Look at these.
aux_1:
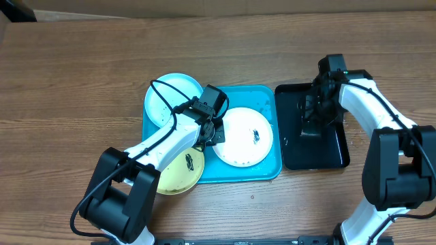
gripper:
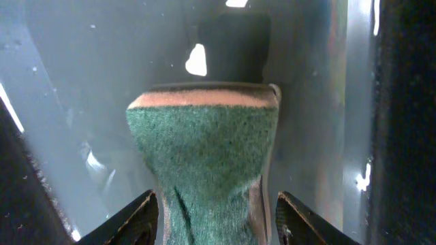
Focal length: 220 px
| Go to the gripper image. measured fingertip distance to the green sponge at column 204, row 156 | 3 cm |
